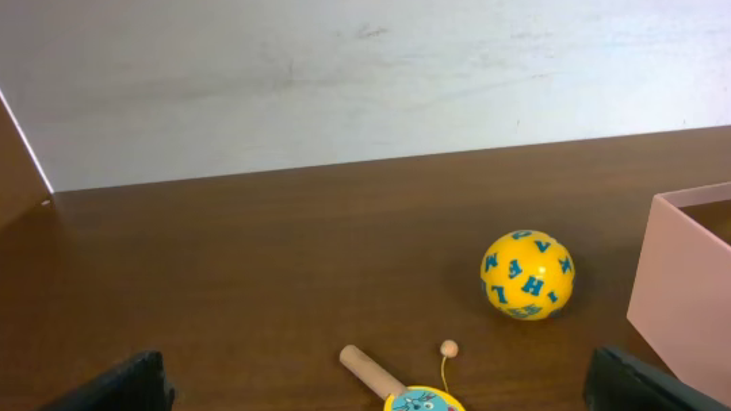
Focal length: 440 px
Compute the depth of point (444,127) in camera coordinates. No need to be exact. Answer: 0.62 m.
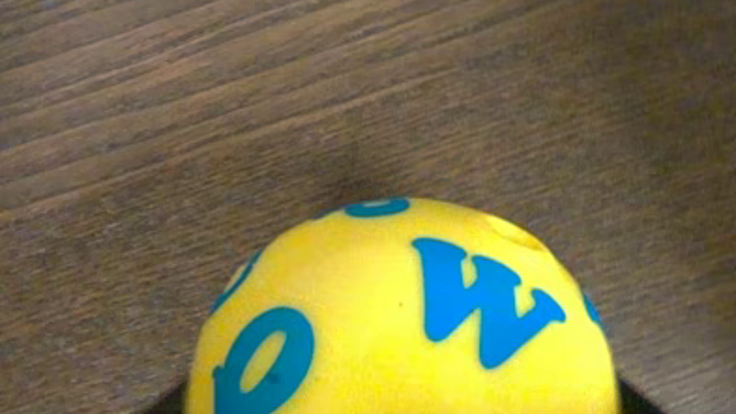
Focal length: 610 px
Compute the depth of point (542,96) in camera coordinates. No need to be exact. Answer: 0.13 m.
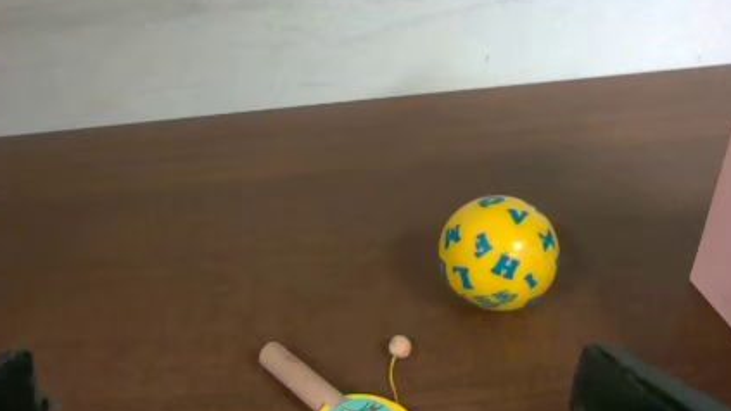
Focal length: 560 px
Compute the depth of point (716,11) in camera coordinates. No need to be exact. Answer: 0.58 m.
